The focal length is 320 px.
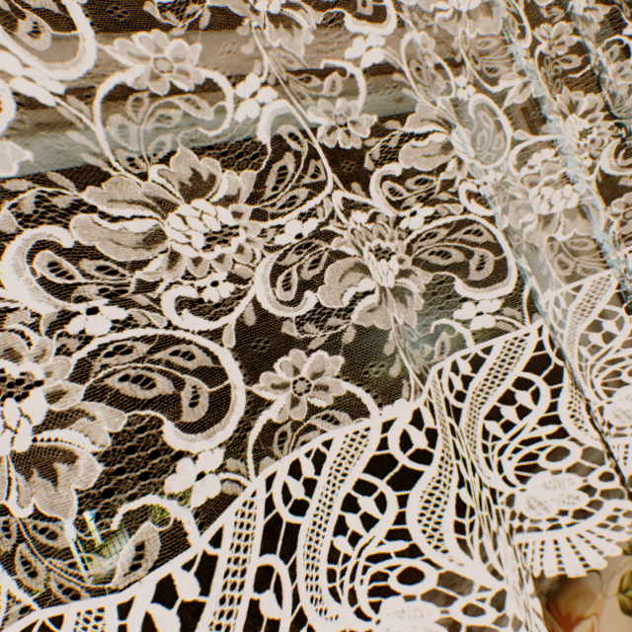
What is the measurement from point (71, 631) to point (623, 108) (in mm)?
15008

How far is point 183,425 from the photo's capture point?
3956 cm

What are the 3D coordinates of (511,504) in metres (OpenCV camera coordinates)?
(0.44, 0.43, 0.72)

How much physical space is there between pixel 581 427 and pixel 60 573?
16.1 m

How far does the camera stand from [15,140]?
448 millimetres

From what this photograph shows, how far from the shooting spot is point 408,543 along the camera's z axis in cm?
694

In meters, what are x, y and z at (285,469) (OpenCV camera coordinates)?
(-1.27, 6.45, 13.28)

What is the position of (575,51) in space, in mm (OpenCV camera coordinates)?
(1126, -1148, 1373)

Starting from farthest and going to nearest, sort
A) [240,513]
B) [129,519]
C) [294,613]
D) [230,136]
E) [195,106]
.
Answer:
[129,519] > [240,513] > [294,613] > [230,136] > [195,106]

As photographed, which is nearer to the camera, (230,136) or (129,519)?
(230,136)

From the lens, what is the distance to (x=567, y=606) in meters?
0.57

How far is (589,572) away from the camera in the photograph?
24.1 inches

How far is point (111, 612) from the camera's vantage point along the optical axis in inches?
356

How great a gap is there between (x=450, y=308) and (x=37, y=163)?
41.2 meters

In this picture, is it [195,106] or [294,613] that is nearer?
[195,106]

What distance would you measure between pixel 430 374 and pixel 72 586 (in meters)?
17.2

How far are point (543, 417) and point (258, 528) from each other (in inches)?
368

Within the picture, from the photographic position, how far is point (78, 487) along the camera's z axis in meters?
29.5

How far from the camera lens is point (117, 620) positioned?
8555 mm

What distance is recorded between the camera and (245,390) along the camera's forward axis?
46594 millimetres

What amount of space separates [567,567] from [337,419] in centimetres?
1531

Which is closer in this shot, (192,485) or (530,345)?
(530,345)

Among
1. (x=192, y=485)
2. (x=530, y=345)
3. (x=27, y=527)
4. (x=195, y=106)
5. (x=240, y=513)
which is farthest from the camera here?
(x=27, y=527)
